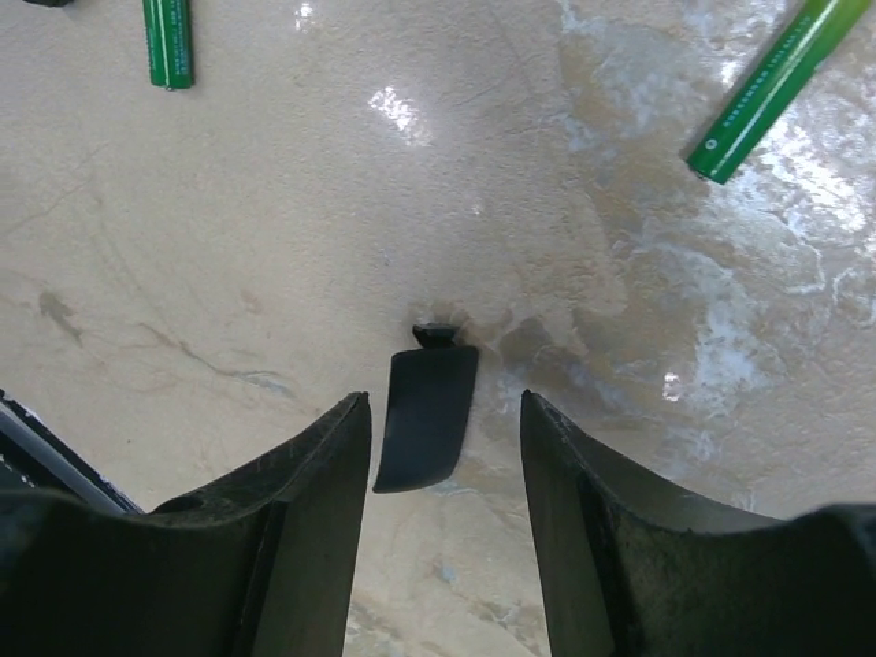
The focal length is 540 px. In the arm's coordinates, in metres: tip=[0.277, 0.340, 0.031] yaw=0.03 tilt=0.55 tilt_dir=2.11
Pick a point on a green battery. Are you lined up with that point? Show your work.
Green battery: pixel (816, 30)
Going straight down, the gripper lands at: (454, 384)
Gap right in the picture ≈ 0.073 m
Gap up in the picture ≈ 0.089 m
Picture right, in the arm's axes = (cos(yaw), sin(yaw)) = (cos(0.03), sin(0.03)) = (1.000, 0.030)
Picture up, in the arm's axes = (-sin(yaw), cos(yaw)) = (-0.030, 1.000)
Move = gap right × picture right + gap up × picture up = 0.073 × (1.000, 0.030) + 0.089 × (-0.030, 1.000) = (0.070, 0.091) m
Goal = tip + move = (0.277, 0.340) + (0.070, 0.091) = (0.347, 0.431) m
Length of the move = √(0.070² + 0.091²) = 0.115 m
Lined up (within 0.02 m)? 0.115 ≥ 0.02, so no
